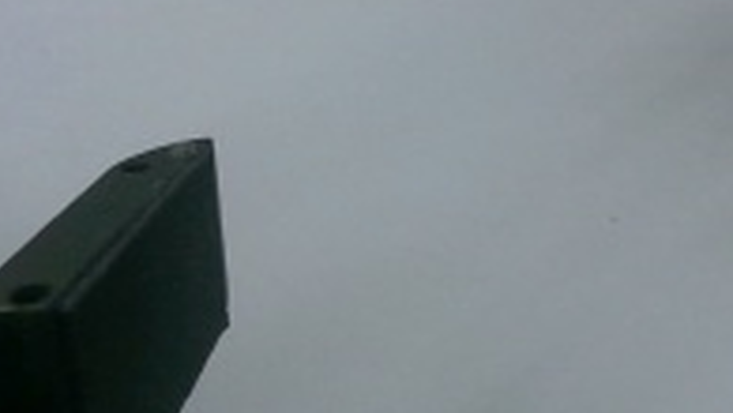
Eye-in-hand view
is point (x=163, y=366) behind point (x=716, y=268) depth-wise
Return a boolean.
False
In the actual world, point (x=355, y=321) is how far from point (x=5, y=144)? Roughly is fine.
Approximately 0.16 m
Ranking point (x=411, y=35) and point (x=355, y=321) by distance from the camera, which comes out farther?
Point (x=411, y=35)
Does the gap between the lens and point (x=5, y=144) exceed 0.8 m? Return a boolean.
False
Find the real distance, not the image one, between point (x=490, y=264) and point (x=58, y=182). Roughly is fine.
Approximately 0.16 m
